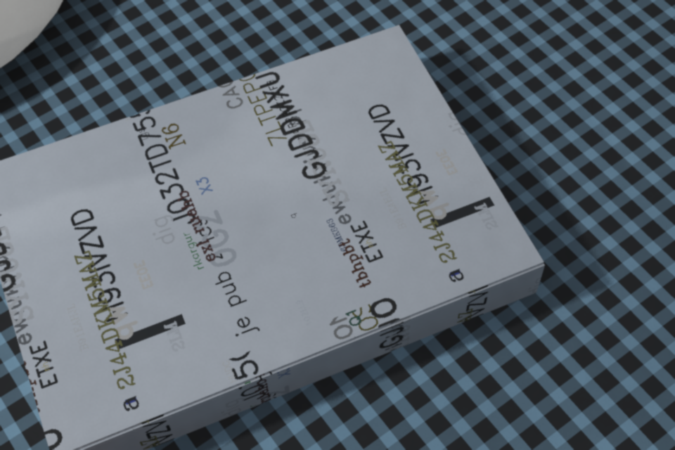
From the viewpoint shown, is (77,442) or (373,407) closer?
(77,442)

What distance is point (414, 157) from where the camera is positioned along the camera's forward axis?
16.38 inches

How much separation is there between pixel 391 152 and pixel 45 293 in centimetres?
14.5

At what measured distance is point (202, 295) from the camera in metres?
0.386

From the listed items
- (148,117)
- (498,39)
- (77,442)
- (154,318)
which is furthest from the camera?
(498,39)

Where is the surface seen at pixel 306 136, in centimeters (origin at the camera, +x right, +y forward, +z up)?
(-1.2, 42.3, 3.6)

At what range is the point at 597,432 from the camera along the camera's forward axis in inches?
14.92

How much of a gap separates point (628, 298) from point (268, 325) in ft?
0.465

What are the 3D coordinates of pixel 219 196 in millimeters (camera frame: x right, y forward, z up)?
(-47, 409, 11)

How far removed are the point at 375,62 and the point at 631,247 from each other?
13.1 centimetres

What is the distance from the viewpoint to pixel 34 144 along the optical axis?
45.2 centimetres

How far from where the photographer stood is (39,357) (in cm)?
37.4

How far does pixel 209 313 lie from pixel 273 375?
34 mm

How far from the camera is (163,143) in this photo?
1.387 feet

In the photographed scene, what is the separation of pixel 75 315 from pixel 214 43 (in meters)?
0.158

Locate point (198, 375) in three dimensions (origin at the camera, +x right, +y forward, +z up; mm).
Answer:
(-49, 369, -53)

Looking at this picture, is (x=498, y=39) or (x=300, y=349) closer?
(x=300, y=349)

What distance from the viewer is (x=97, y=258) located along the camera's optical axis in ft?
1.297

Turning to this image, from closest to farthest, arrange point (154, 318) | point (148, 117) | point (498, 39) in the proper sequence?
point (154, 318) → point (148, 117) → point (498, 39)

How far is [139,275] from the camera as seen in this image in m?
0.391

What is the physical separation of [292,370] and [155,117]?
126 millimetres

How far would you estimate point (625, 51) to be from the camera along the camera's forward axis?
472mm

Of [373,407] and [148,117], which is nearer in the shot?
[373,407]
